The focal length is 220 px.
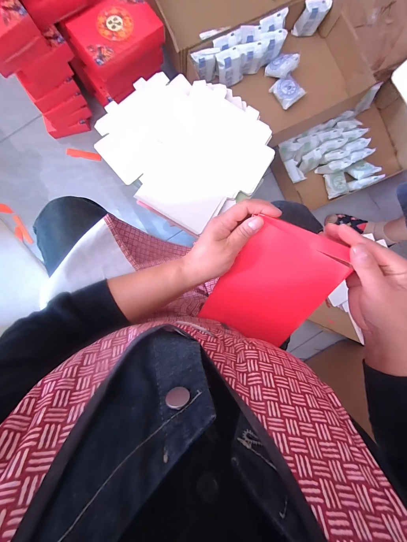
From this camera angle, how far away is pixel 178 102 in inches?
22.74

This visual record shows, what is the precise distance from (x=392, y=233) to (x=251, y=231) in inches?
27.28

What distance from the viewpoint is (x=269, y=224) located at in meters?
0.262

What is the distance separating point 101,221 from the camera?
0.384 meters

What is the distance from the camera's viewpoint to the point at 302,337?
848 millimetres

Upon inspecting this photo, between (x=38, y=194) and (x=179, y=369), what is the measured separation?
91.6 cm

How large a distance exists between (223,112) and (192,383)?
2.090 feet

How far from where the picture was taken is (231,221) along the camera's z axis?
26.3 cm

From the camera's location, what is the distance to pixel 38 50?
54.1cm

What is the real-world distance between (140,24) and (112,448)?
0.824 metres

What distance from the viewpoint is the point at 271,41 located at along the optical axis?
63.7 cm

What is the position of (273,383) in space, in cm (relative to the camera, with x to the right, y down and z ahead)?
(5.6, 9.1, 17.9)

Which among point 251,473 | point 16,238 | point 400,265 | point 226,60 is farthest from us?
point 16,238

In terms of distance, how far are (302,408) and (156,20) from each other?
0.838 m

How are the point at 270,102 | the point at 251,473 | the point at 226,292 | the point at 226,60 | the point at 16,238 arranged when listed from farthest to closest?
the point at 16,238 > the point at 270,102 > the point at 226,60 > the point at 226,292 > the point at 251,473

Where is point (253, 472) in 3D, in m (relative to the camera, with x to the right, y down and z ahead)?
(0.031, 0.124, 0.136)

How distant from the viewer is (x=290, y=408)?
16.6 cm

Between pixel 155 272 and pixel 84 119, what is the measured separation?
78.4 cm

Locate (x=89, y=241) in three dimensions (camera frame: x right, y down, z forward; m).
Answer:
(-0.193, -0.050, 0.378)

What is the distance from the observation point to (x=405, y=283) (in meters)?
0.230

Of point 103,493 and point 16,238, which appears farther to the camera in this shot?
point 16,238

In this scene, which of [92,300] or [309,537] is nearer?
[309,537]

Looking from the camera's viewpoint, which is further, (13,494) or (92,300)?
(92,300)
